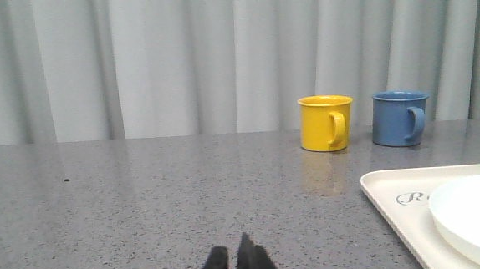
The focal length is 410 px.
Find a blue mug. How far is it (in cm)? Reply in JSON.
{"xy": [398, 118], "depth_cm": 56.3}
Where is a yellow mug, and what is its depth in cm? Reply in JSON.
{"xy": [325, 123], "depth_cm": 56.5}
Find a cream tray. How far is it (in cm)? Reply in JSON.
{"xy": [407, 221], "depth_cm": 35.5}
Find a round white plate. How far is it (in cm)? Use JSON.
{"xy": [473, 216], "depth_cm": 35.2}
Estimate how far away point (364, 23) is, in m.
0.699
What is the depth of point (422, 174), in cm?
44.6
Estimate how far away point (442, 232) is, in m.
0.309
